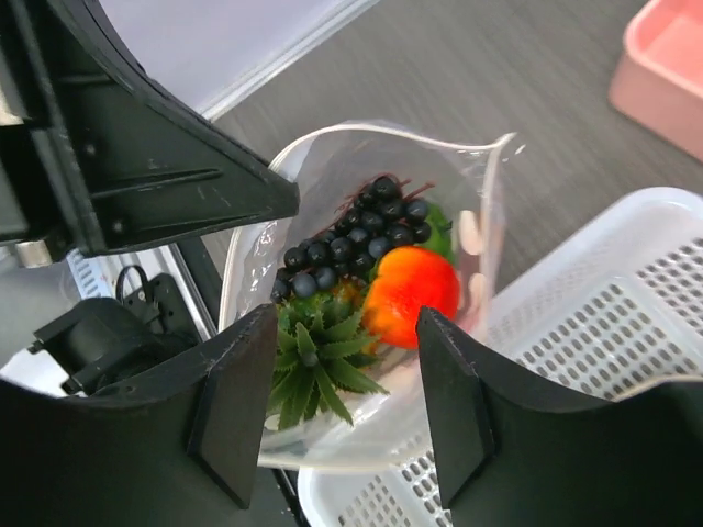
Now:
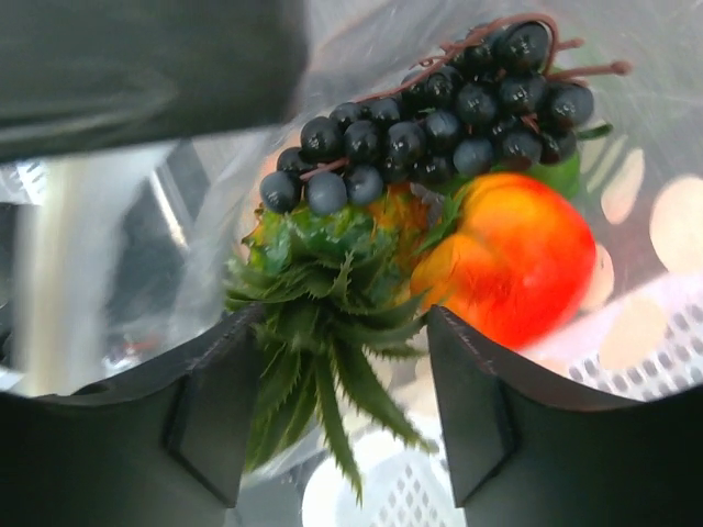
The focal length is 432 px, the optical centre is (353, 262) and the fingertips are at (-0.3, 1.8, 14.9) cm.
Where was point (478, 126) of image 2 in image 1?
[378, 232]
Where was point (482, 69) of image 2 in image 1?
[370, 203]
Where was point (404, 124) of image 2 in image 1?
[338, 239]
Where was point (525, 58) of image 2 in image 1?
[386, 193]
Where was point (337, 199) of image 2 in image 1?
[310, 287]
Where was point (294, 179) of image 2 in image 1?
[286, 282]
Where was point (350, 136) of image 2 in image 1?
[311, 253]
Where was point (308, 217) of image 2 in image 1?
[297, 302]
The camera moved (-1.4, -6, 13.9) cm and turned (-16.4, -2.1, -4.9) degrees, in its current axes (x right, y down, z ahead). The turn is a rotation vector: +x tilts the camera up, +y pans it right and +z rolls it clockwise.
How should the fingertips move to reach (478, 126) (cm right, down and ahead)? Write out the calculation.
Same point in image 1: (378, 232)
Lens distortion: small
Without the rotation = (378, 232) rotated by (16.4, 2.1, 4.9) degrees = (404, 105)
Disparity in x = 404 − 478 = -74 px
Pixels from centre = 404 − 353 = 51 px
Depth = (focal length × move right − pixels from centre × move ahead) / disparity = (432 × (-1.4) − 51 × 13.9) / (-74) = (-604.8 − 708.9) / (-74) = -1313.7 / (-74) = 17.8 cm
Right of the camera = (x − centre x) × depth / focal length = (478 − 353) × 17.8 / 432 = 5.2 cm
Down from the camera = (y − centre y) × depth / focal length = (126 − 262) × 17.8 / 432 = -5.6 cm
From the fingertips = (right, down, depth) − fingertips = (5.2, -5.6, 17.8) − (-0.3, 1.8, 14.9) = (5.5, -7.4, 2.9) cm
Would closing now pinch that exact spot? no
